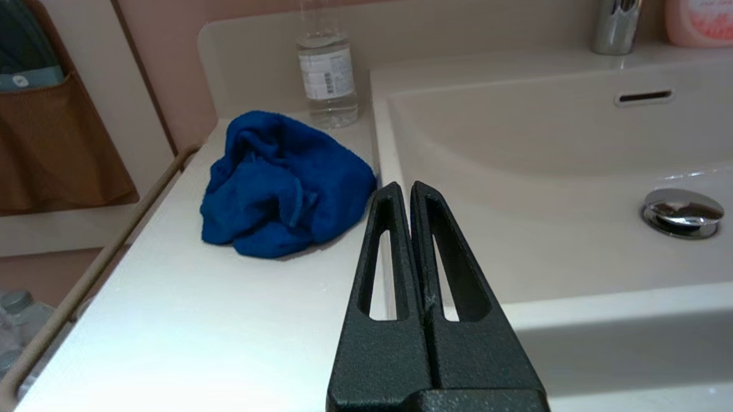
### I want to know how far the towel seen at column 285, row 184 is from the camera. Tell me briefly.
About 314 mm from the camera.

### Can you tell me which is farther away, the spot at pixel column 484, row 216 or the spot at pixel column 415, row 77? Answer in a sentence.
The spot at pixel column 415, row 77 is deeper.

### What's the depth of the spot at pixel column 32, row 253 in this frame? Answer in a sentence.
I'd say 768 mm.

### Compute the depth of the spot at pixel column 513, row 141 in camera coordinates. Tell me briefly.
485 mm, roughly.

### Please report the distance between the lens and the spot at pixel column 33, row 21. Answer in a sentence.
The camera is 514 mm from the spot at pixel column 33, row 21.

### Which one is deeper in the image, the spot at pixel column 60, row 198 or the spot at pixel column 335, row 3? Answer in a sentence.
I'd go with the spot at pixel column 60, row 198.

